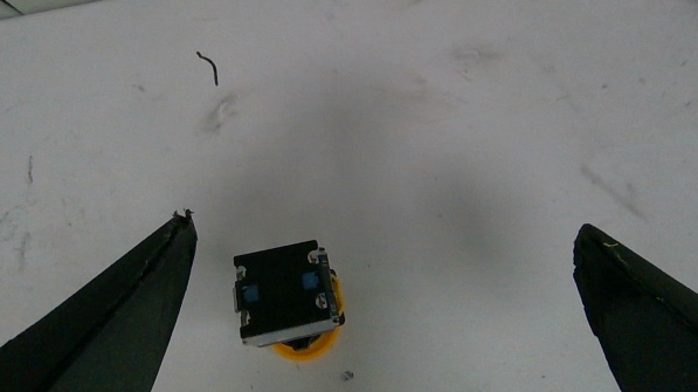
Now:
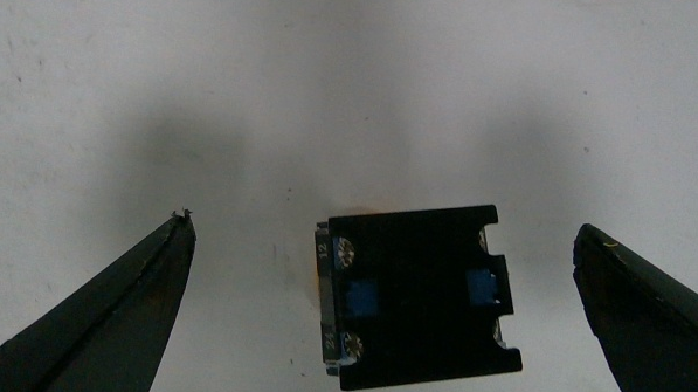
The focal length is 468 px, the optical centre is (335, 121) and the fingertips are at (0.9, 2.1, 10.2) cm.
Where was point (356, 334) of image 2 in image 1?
[247, 310]
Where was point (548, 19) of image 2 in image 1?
[408, 134]
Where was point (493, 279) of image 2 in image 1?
[317, 276]
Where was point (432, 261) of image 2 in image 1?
[285, 272]
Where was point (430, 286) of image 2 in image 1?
[286, 285]
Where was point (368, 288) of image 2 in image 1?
[254, 288]
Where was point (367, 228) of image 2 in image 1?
[252, 259]
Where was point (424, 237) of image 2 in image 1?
[281, 260]
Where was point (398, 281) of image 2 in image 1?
[269, 283]
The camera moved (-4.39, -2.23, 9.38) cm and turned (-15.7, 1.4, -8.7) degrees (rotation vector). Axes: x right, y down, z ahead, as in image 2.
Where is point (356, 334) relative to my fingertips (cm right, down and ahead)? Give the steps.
Same point in image 1: (247, 310)
Lens distortion: small
Corrected for the turn = (247, 310) rotated by (15.7, -1.4, 8.7) degrees = (224, 159)
Shift in y = 159 - 334 = -175 px
Pixels from centre = 159 - 121 = 38 px
Depth = (focal length * move down - pixels from centre * move ahead) / shift = (468 * (-2.23) - 38 * 9.38) / (-175) = (-1043.64 - 356.44) / (-175) = -1400.08 / (-175) = 8.0 cm
Right of the camera = (x - centre x) * depth / focal length = (356 - 335) * 8.0 / 468 = 0.4 cm
Down from the camera = (y - centre y) * depth / focal length = (334 - 121) * 8.0 / 468 = 3.6 cm
Offset = (right, down, depth) - fingertips = (0.4, 3.6, 8.0) - (0.9, 2.1, 10.2) = (-0.5, 1.5, -2.2) cm
Between the fingers? maybe
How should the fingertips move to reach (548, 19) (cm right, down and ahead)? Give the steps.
Same point in image 1: (408, 134)
Lens distortion: small
Corrected for the turn = (408, 134) rotated by (15.7, -1.4, 8.7) degrees = (405, 15)
Shift in x = 405 - 548 = -143 px
Pixels from centre = 405 - 335 = 70 px
Depth = (focal length * move right - pixels from centre * move ahead) / shift = (468 * (-4.39) - 70 * 9.38) / (-143) = (-2054.52 - 656.6) / (-143) = -2711.12 / (-143) = 19.0 cm
Right of the camera: about 8.8 cm
Down from the camera: about -4.2 cm
Offset = (right, down, depth) - fingertips = (8.8, -4.2, 19.0) - (0.9, 2.1, 10.2) = (7.9, -6.3, 8.8) cm
Between the fingers? no
